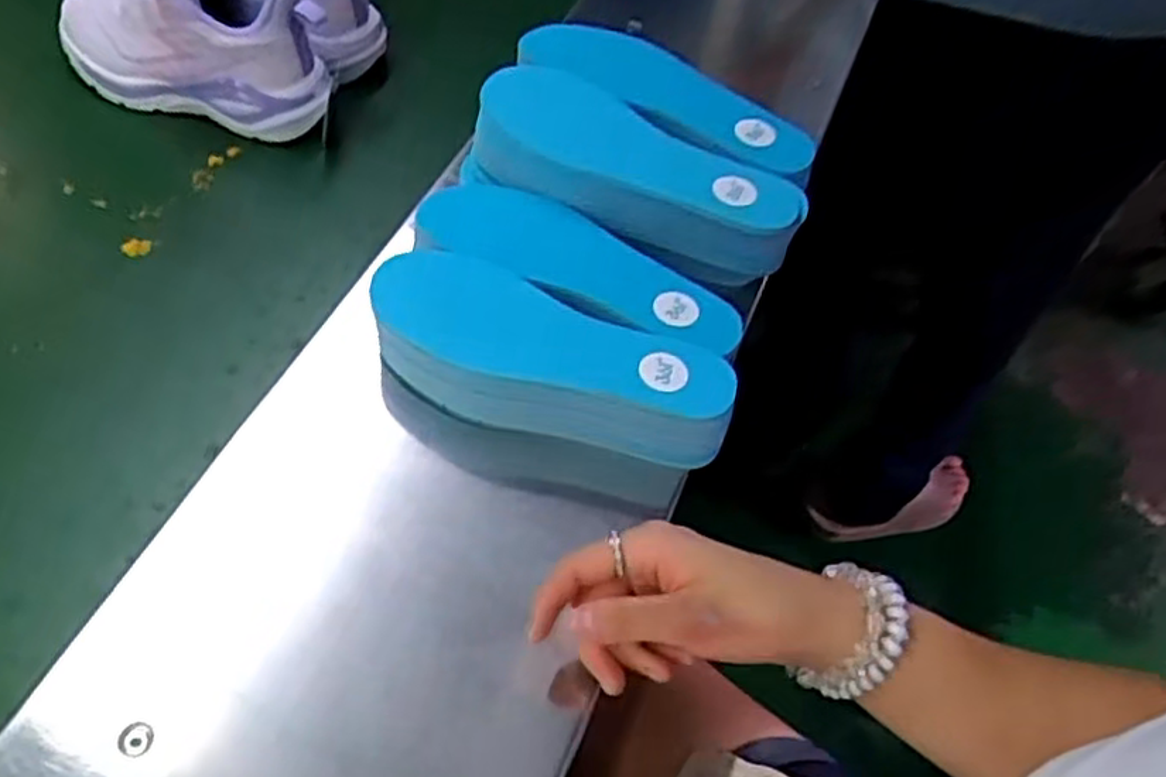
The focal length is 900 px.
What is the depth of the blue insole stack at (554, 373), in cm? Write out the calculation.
Opposite edges: (369, 297), (723, 440)
Actual span ≈ 21.4 cm
Span in pixels = √((723 - 369)² + (440 - 297)²) = 382 px
Depth = focal length · actual span / span in pixels = 900 · 21.4 / 382 = 50.4 cm
